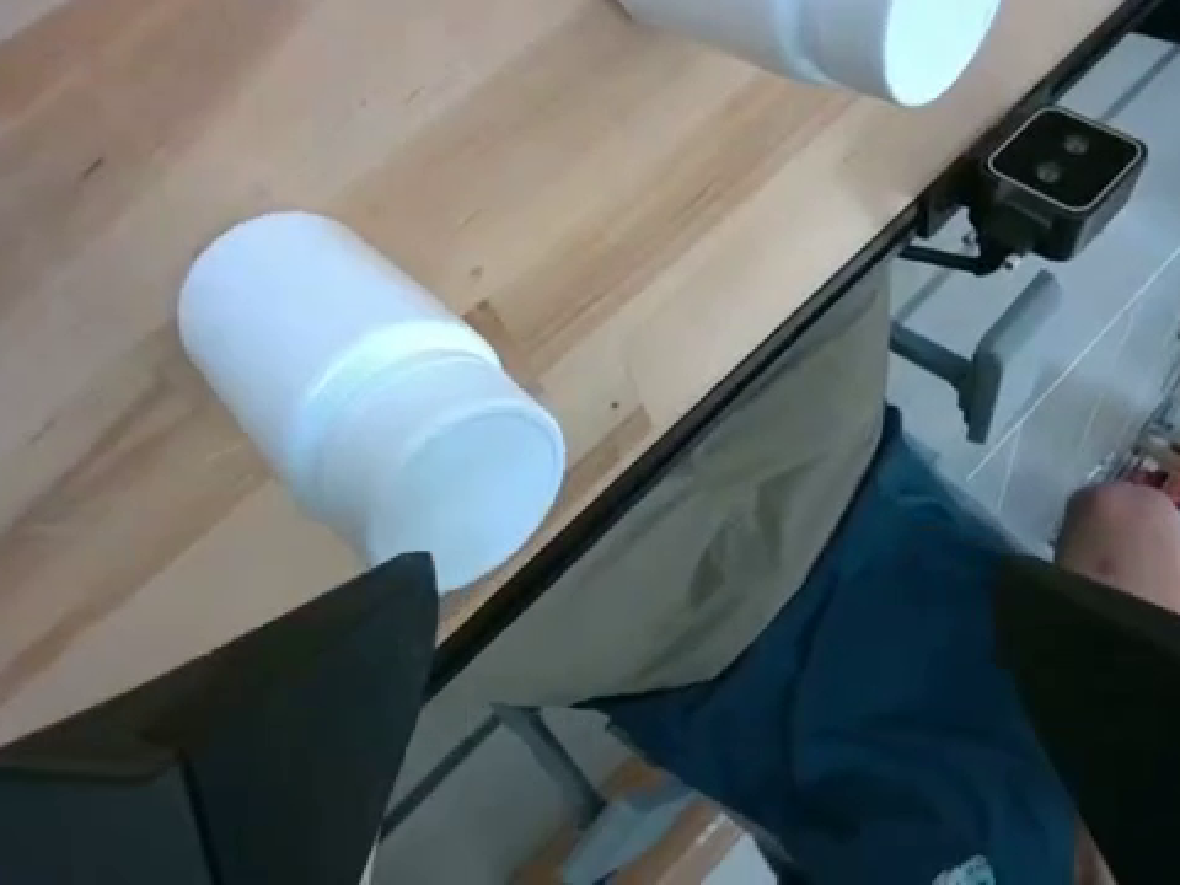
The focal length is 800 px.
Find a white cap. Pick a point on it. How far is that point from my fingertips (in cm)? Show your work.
Where the fingertips would meet: at (722, 589), depth ~ 11.0 cm
White cap: at (409, 443), depth ~ 11.4 cm
Forward = object depth - fingertip depth = 11.4 - 11.0 = 0.4 cm
Right of the fingertips ~ -4.4 cm
Down from the fingertips ~ -2.0 cm
Total distance = sqrt(forward**2 + right**2 + down**2) = sqrt(0.4**2 + (-4.4)**2 + (-2.0)**2) = 4.8 cm
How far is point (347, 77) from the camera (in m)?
0.148
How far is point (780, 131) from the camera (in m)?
0.240
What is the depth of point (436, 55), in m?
0.157
